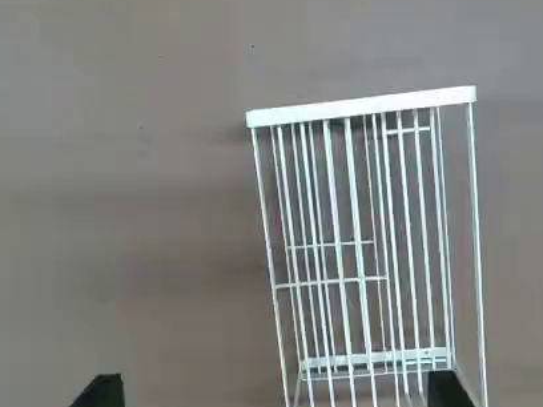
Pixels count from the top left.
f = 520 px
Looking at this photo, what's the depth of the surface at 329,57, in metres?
0.554 meters
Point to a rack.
367,274
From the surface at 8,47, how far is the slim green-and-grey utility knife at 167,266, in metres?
not in view
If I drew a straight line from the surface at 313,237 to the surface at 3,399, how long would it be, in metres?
0.447 meters
